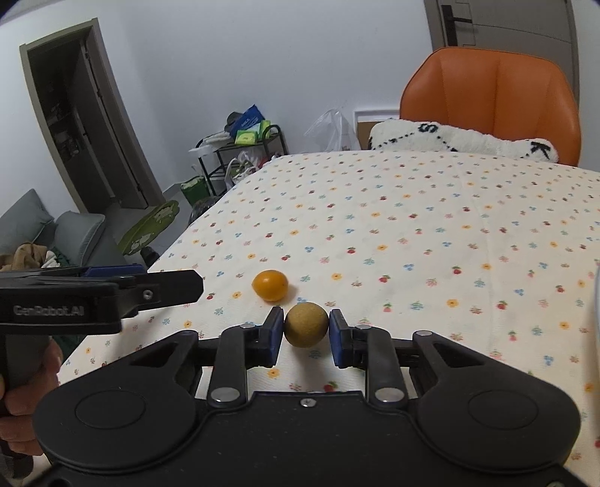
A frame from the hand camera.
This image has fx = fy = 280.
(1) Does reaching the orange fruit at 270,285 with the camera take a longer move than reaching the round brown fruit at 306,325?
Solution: Yes.
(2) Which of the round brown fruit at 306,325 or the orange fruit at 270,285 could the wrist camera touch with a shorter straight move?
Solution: The round brown fruit.
